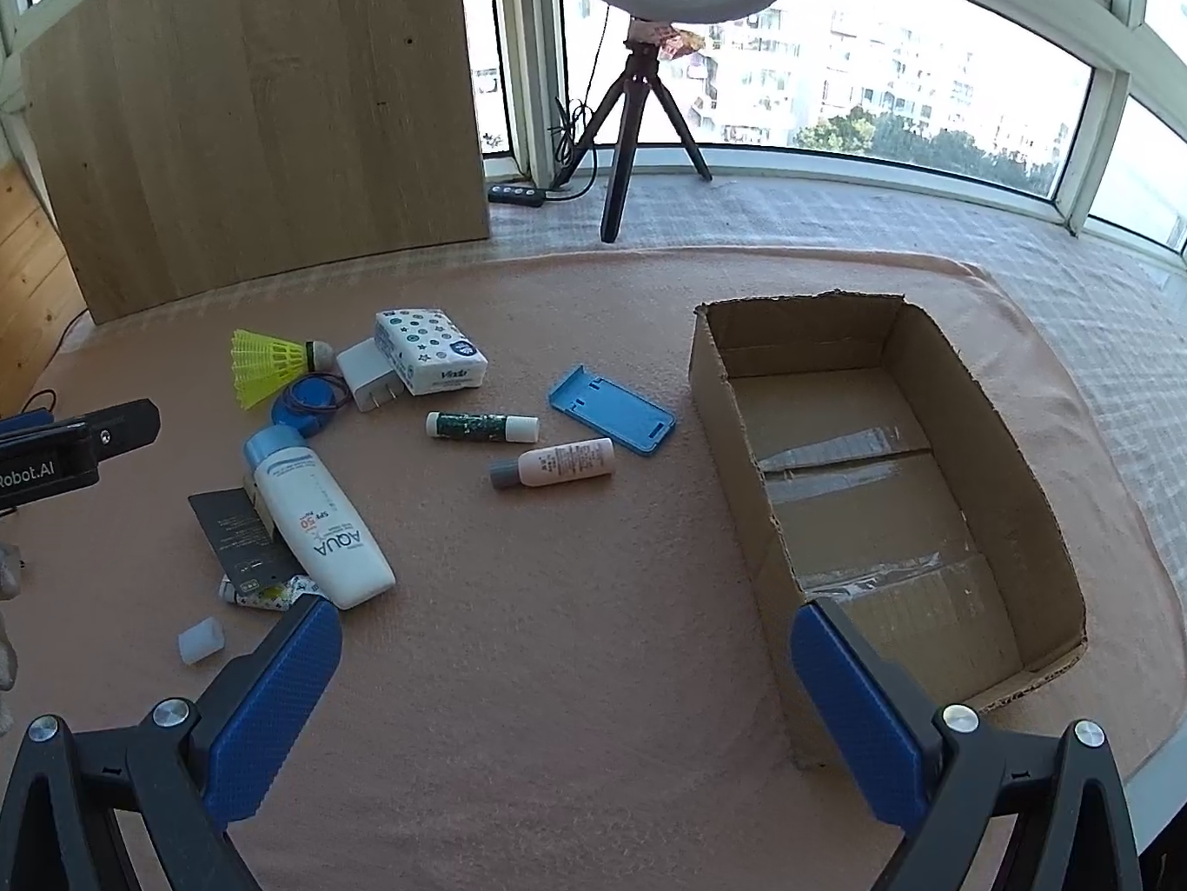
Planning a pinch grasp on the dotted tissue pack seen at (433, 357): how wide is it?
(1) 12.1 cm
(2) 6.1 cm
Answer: 2
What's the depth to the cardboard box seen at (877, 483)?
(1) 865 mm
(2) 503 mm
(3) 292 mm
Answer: 3
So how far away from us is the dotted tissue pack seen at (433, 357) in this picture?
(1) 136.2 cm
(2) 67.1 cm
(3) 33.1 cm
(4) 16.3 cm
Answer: 3
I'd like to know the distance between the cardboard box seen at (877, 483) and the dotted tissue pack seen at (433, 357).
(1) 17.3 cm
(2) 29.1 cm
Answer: 2
